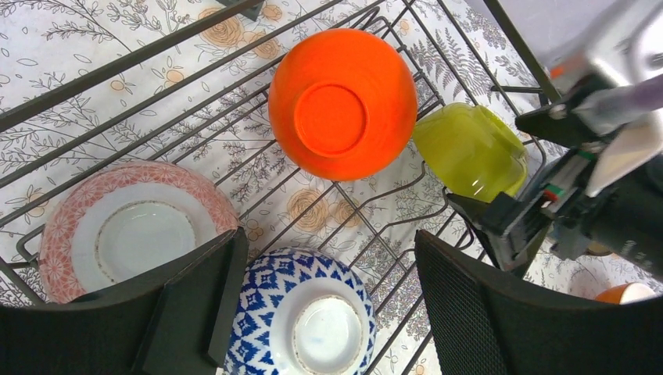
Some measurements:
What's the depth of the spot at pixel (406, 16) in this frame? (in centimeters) about 40.9 centimeters
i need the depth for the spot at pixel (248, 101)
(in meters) about 0.298 meters
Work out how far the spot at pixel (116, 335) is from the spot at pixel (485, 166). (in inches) about 10.4 inches
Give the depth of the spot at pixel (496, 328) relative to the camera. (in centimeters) about 7.4 centimeters
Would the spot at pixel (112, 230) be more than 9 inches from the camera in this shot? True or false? false
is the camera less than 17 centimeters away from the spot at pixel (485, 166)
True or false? false
